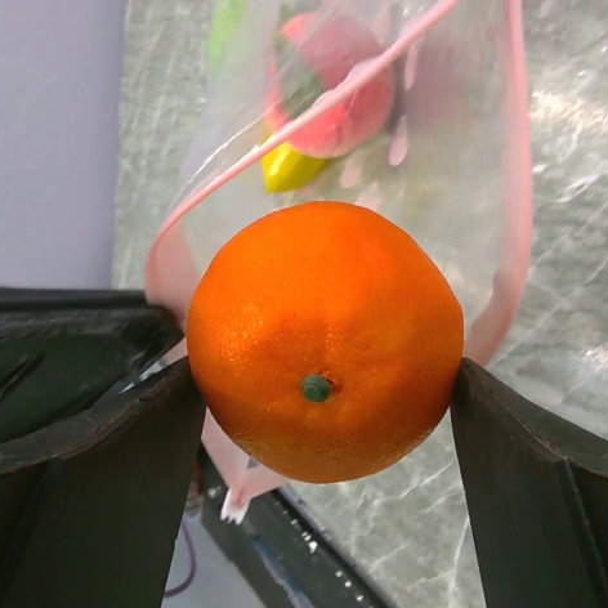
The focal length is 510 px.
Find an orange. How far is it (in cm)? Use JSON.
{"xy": [325, 331], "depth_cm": 11.1}
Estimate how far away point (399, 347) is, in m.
0.114
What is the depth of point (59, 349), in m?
0.136
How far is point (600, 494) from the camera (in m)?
0.060
